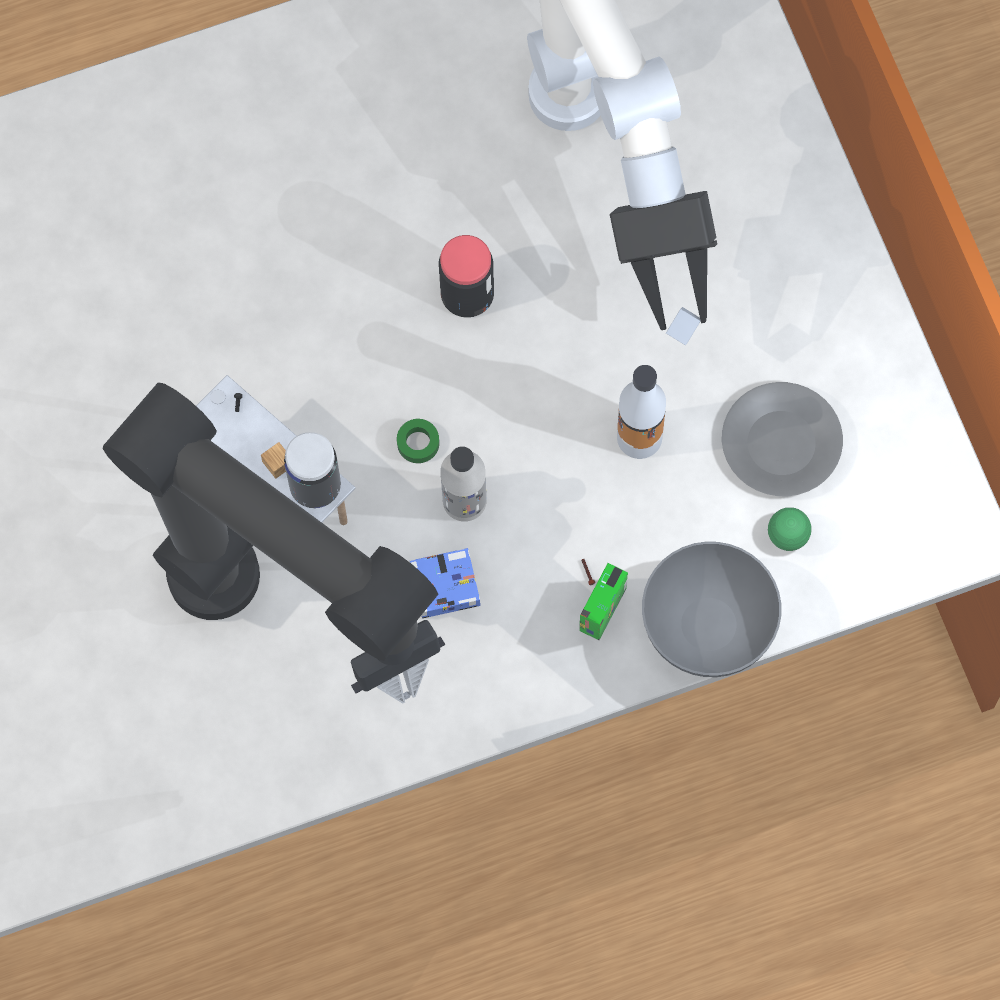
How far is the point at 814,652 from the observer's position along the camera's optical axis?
5.184 m

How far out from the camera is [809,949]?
5.039m

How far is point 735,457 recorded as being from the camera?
447.0cm

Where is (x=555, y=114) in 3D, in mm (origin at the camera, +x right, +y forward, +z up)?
(75, 4606, 521)

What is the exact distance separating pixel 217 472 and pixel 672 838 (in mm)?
1392

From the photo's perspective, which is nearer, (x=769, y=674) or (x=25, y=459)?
(x=25, y=459)

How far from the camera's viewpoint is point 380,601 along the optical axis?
12.958 feet

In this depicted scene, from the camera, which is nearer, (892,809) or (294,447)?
(294,447)

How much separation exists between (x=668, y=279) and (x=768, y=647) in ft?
1.814

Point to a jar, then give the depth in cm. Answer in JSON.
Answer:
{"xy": [312, 470], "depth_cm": 418.8}

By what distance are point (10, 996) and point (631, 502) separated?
50.55 inches

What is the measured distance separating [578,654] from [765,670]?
2.731ft

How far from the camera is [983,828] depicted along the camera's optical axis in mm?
5095

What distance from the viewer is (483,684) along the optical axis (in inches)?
172.85

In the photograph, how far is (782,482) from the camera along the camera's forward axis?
446.3cm

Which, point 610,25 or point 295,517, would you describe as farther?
point 610,25

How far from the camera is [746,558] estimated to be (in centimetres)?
437.4

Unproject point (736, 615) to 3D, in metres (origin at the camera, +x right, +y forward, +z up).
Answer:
(0.306, 4.412, -0.150)
